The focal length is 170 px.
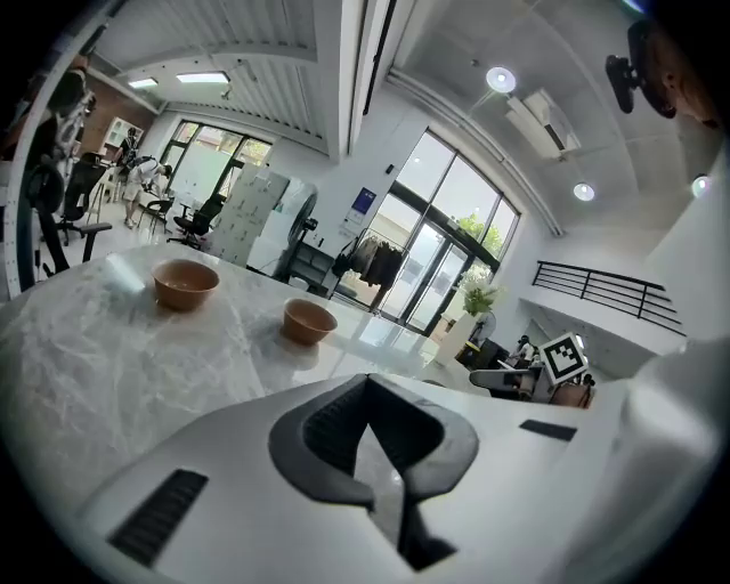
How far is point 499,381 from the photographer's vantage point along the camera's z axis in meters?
0.224

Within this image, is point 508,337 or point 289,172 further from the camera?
point 508,337

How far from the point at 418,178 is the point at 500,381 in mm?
4096

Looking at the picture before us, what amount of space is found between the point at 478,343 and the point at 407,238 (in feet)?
10.704

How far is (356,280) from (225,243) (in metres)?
2.597

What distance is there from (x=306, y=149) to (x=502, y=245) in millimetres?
5294

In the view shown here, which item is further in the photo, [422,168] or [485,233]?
[485,233]

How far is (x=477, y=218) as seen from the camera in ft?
12.046

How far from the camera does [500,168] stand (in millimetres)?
3061

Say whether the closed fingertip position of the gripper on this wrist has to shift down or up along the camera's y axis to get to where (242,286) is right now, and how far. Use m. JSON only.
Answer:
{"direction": "up", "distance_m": 0.066}

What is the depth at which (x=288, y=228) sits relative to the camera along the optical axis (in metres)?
2.531

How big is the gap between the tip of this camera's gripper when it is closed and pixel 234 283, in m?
0.431

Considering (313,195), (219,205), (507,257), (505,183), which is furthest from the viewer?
(507,257)

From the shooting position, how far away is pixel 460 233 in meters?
3.641

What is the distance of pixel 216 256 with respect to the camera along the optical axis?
2.437 m

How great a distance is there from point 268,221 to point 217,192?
6.495ft

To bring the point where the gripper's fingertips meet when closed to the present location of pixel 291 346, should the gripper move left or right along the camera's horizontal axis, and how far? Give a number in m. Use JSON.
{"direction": "left", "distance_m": 0.143}

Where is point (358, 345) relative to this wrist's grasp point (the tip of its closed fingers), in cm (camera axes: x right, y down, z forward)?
(-2.5, 8.7, 33.1)

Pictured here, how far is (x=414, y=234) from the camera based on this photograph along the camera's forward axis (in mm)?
3532

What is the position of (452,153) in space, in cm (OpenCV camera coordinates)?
(209.3, -333.2, 322.4)

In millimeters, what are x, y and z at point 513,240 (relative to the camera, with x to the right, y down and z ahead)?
(4130, -1438, 3813)

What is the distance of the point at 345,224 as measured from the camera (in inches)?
120.44

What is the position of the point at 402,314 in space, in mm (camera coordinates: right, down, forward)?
(868, 530, 3976)

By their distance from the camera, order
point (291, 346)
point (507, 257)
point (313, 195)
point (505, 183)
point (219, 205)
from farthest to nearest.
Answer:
point (507, 257), point (505, 183), point (219, 205), point (313, 195), point (291, 346)

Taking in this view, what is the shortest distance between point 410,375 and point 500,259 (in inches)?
204.87

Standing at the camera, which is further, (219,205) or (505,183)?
(505,183)

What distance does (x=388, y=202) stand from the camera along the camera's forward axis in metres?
3.288
